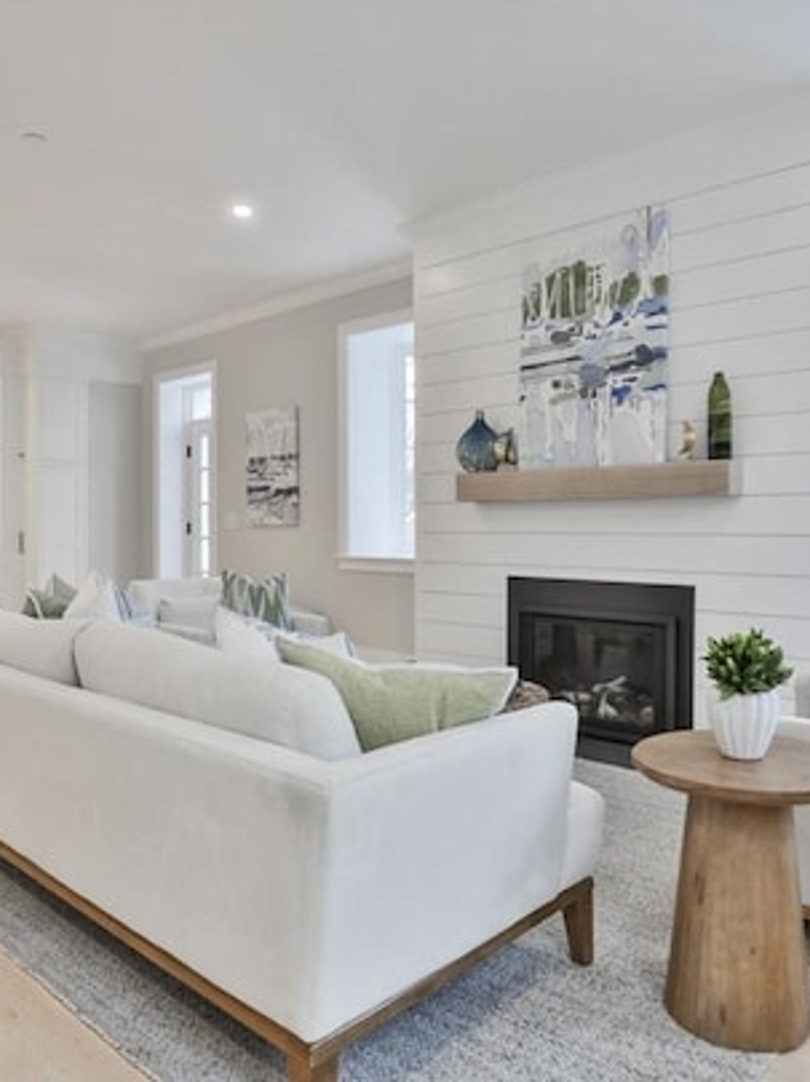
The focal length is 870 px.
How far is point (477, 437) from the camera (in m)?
4.484
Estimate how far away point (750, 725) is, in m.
1.925
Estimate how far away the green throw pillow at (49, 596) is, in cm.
364.3
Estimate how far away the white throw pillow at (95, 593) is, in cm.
336.1
